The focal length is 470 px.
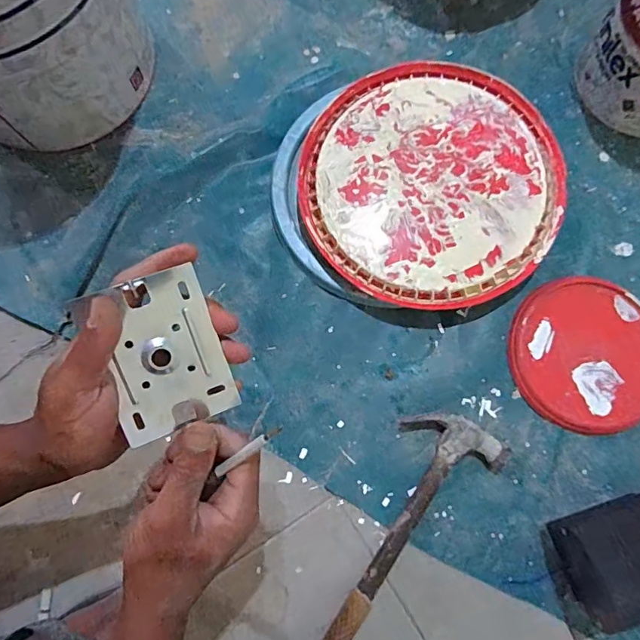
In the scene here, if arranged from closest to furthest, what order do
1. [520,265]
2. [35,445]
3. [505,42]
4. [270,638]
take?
[35,445], [270,638], [520,265], [505,42]

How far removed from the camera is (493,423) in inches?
21.34

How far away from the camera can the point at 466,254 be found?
1.790 ft

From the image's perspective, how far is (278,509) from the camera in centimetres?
52.8

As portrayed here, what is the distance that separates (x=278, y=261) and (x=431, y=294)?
19.1 centimetres

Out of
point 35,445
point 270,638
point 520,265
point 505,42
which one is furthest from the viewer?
point 505,42

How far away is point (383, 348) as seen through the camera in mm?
565

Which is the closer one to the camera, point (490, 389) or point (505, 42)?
point (490, 389)

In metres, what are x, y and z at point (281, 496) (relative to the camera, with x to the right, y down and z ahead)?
(-0.043, 0.199, 0.531)

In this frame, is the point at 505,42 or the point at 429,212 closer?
the point at 429,212

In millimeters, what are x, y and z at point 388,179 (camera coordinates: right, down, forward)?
(83, -170, 569)

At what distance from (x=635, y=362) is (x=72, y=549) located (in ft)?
2.203

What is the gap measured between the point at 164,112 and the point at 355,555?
1.966 ft

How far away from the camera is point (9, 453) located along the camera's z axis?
29.9cm

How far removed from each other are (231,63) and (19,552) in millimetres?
662

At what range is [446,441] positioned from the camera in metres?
0.521

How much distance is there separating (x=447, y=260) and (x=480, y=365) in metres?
0.130

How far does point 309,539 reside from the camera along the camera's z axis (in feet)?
1.703

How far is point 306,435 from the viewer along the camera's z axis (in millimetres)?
544

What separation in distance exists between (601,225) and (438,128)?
0.239 meters

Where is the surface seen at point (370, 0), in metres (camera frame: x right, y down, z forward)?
(0.072, -0.453, 0.669)

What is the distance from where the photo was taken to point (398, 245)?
21.75 inches
